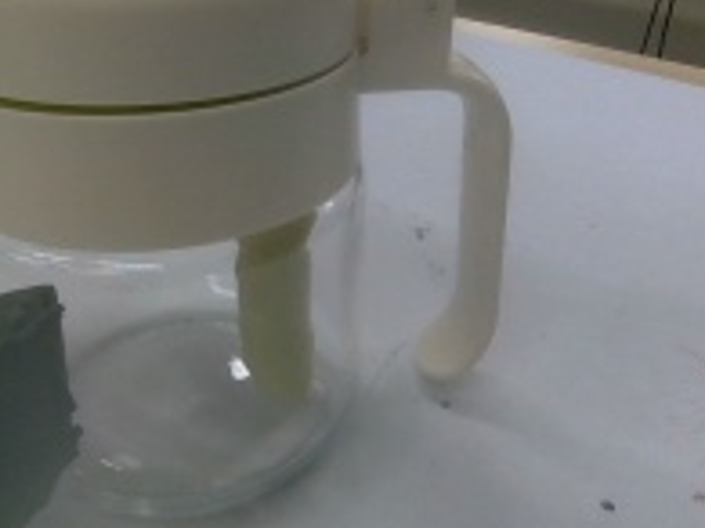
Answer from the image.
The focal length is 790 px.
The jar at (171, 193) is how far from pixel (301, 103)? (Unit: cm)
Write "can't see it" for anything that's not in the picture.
2.6

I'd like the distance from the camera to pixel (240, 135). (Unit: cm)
12.6

